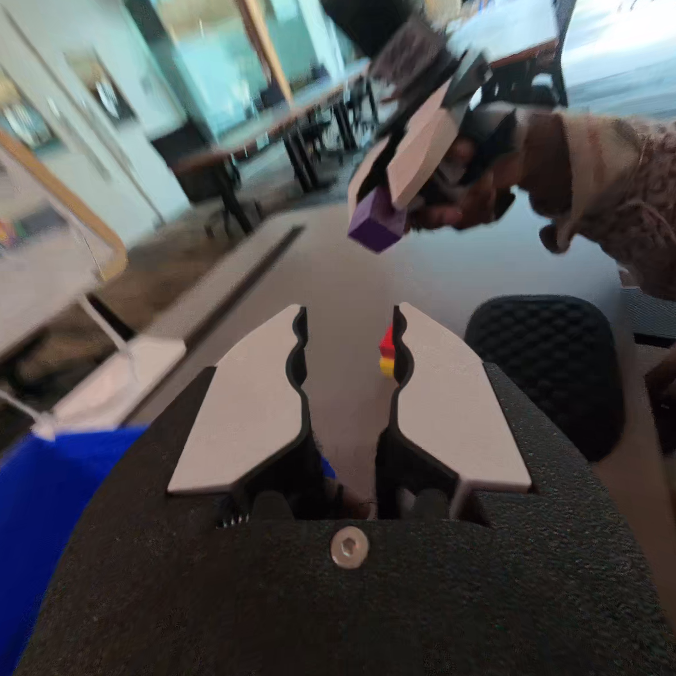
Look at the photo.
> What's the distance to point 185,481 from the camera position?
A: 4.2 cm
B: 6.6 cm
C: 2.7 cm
B
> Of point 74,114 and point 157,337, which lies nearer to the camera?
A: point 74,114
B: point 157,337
B
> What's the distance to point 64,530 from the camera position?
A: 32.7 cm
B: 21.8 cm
A
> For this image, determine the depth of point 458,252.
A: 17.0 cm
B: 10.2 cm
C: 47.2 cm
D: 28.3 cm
C
